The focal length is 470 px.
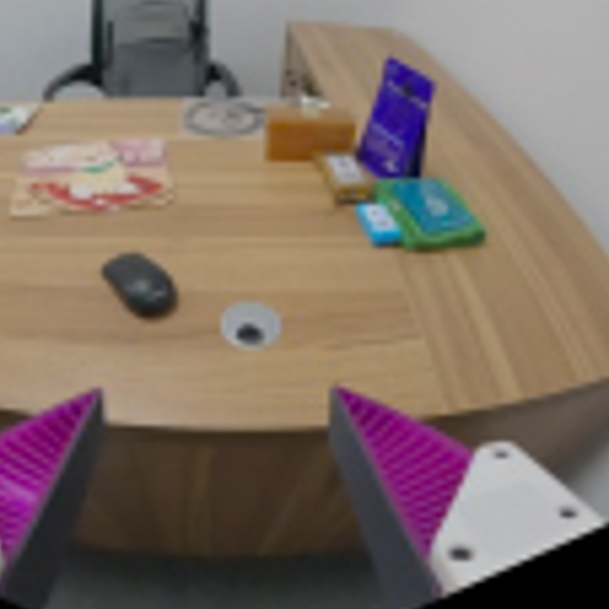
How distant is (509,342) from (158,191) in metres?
0.55

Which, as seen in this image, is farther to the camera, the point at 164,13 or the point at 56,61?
the point at 56,61

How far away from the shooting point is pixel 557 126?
88.0 cm

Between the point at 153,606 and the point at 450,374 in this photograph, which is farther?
the point at 153,606

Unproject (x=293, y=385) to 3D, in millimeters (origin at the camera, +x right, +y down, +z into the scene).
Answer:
(-9, 86, 496)

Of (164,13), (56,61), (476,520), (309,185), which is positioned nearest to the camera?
(476,520)

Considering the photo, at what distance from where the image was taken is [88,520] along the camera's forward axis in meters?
0.73

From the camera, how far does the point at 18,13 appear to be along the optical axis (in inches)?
58.99

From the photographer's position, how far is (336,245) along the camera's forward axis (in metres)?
0.66

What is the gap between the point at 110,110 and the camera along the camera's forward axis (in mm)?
848

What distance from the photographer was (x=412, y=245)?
662mm

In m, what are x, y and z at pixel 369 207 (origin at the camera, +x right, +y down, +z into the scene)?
(0.100, -0.143, 0.699)

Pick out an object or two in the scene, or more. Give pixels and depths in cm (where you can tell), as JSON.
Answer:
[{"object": "dark computer mouse", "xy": [137, 288], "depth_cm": 51.1}, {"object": "teal book", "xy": [433, 223], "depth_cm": 67.9}, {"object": "round cable grommet", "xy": [255, 326]}, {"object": "box", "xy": [309, 132], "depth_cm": 76.1}]

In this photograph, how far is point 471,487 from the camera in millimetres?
101

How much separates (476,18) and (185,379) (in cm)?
124.6

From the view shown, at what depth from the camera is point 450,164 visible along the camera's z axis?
2.856 ft

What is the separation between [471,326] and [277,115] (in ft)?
1.51

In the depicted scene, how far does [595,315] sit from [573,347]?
0.328 feet
